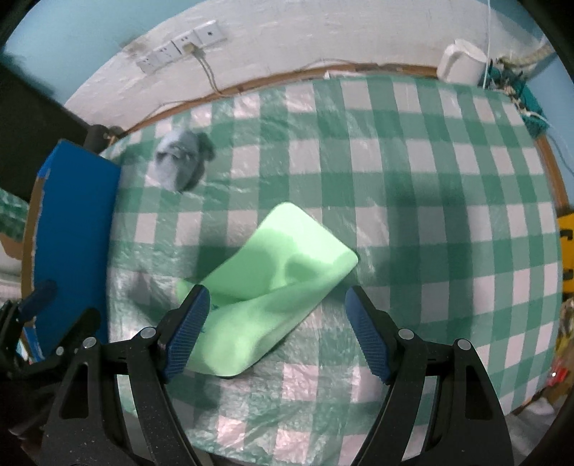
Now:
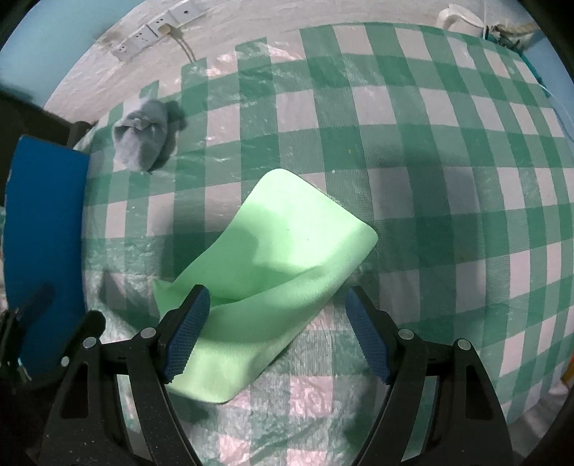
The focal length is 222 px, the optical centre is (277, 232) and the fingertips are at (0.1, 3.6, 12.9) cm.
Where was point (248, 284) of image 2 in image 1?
[258, 288]
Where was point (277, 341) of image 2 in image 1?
[275, 334]
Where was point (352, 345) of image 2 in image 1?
[334, 341]
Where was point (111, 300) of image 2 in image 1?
[134, 295]
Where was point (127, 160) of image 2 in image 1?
[164, 180]
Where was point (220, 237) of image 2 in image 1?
[238, 251]
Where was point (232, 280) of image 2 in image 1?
[245, 285]
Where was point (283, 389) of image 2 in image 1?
[278, 375]
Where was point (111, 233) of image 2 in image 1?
[140, 238]
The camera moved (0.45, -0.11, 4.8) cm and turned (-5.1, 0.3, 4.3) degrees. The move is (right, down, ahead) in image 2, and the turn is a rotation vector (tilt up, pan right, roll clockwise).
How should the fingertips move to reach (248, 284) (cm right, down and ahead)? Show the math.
Same point in image 1: (258, 288)
Lens distortion: small
With the camera's turn undone = (258, 288) rotated by (5.1, -0.3, -4.3) degrees = (261, 269)
Parallax in y = 269 - 284 = -15 px
Pixels from centre = 269 - 232 = 37 px
Depth = (focal length * move down - pixels from centre * move ahead) / parallax = (222 * (-0.11) - 37 * 4.8) / (-15) = (-24.42 - 177.6) / (-15) = -202.02 / (-15) = 13.5 cm
Right of the camera = (x - centre x) * depth / focal length = (248 - 277) * 13.5 / 222 = -1.8 cm
Down from the camera = (y - centre y) * depth / focal length = (284 - 232) * 13.5 / 222 = 3.2 cm
From the fingertips = (right, down, depth) - fingertips = (-1.8, 3.2, 13.5) - (0.1, 3.6, 12.9) = (-1.9, -0.4, 0.6) cm
Between the fingers? maybe
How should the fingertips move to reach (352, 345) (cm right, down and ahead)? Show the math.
Same point in image 1: (334, 341)
Lens distortion: large, but it mostly cancels out here
With the camera's turn undone = (334, 341) rotated by (5.1, -0.3, -4.3) degrees = (338, 313)
Parallax in y = 313 - 345 = -32 px
Pixels from centre = 313 - 232 = 81 px
Depth = (focal length * move down - pixels from centre * move ahead) / parallax = (222 * (-0.11) - 81 * 4.8) / (-32) = (-24.42 - 388.8) / (-32) = -413.22 / (-32) = 12.9 cm
Right of the camera ~ 5.0 cm
Down from the camera ~ 7.6 cm
From the fingertips = (right, down, depth) - fingertips = (5.0, 7.6, 12.9) - (0.1, 3.6, 12.9) = (4.9, 4.0, 0.0) cm
Between the fingers? no
